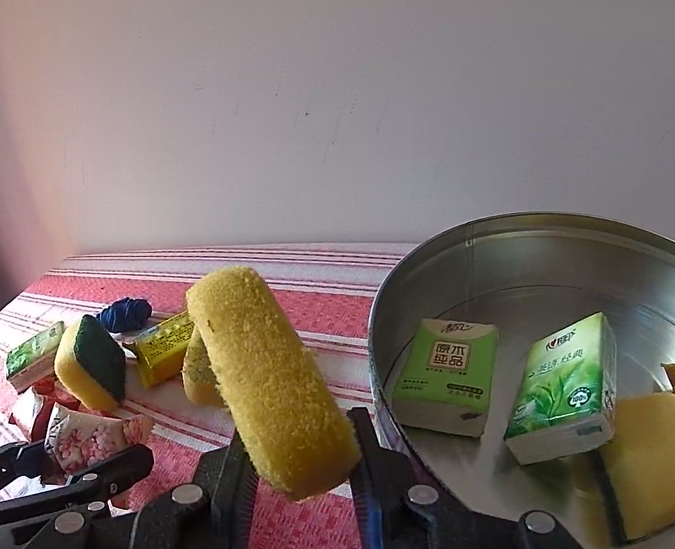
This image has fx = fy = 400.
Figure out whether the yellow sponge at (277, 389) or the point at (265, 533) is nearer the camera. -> Should be the yellow sponge at (277, 389).
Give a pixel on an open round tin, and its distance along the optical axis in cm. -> (553, 261), 25.9 centimeters
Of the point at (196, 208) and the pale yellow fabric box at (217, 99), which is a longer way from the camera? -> This image doesn't seem to have a pale yellow fabric box in it.
